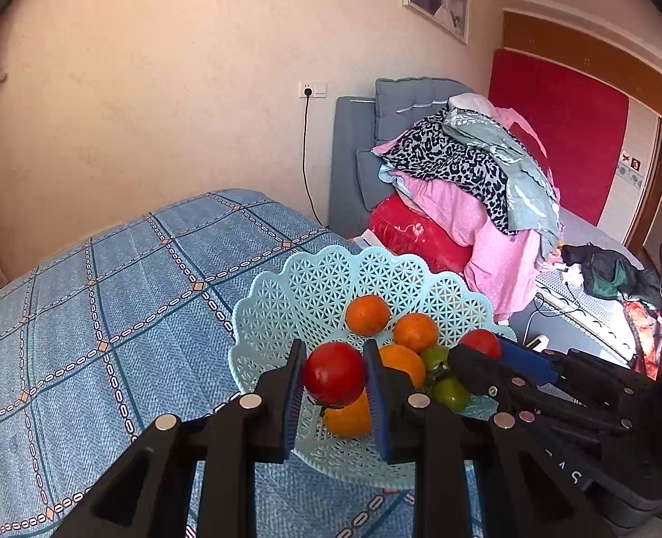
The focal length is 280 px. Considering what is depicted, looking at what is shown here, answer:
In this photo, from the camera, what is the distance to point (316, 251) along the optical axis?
1.162 ft

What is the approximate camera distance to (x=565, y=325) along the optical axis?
0.83 m

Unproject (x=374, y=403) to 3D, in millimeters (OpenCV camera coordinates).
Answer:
(15, 45, 86)

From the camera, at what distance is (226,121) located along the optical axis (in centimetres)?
100.4

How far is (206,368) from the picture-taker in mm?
209

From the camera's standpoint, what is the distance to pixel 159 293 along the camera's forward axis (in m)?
0.27

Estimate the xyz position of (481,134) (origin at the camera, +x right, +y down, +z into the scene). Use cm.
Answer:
(71.0, -64.5, 108.7)

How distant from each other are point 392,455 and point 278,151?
137.3 cm

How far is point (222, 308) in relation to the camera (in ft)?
0.86

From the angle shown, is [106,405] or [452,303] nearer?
[106,405]

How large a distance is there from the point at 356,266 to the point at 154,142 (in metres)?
1.01

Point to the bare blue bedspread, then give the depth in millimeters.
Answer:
(106, 298), 252 millimeters

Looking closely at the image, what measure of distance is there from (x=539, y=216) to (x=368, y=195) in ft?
2.85

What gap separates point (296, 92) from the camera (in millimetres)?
1147

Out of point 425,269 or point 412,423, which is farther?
point 425,269

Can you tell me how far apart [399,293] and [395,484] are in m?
0.19

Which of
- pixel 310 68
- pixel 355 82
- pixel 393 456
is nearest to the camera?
pixel 393 456

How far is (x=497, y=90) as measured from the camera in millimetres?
2492
